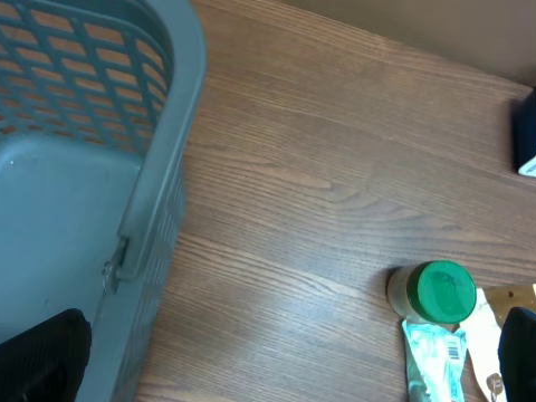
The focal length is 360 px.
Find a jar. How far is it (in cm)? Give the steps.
Position in the image: (431, 286)
Opposite edges: (388, 292), (476, 292)
Span in pixels = 476 - 388 = 88 px
True span ≈ 9.7 cm
Depth = focal length × true span / span in pixels = 360 × 9.7 / 88 = 39.7 cm
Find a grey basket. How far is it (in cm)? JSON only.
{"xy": [54, 135], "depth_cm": 41.9}
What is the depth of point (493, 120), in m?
0.534
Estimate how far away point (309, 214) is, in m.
0.469
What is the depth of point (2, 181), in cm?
40.9
